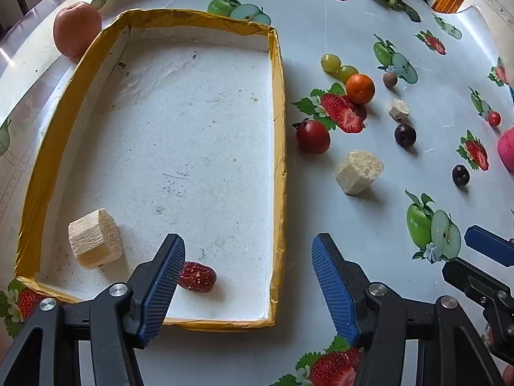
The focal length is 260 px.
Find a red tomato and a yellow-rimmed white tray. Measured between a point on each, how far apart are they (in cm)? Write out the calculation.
Red tomato: at (313, 136), depth ~ 22.5 cm
Yellow-rimmed white tray: at (280, 131), depth ~ 20.2 cm
Gap in the image plane ~ 3.3 cm
Depth gap = 22.5 - 20.2 = 2.3 cm
Total distance = sqrt(gap in the image plane**2 + depth gap**2) = sqrt(3.3**2 + 2.3**2) = 4.0 cm
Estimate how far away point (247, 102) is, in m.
0.256
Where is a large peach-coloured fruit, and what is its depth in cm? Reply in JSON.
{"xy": [77, 27], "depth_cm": 22.6}
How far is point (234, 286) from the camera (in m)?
0.179
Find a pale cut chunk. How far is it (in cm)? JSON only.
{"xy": [96, 238], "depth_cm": 14.8}
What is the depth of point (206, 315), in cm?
16.6
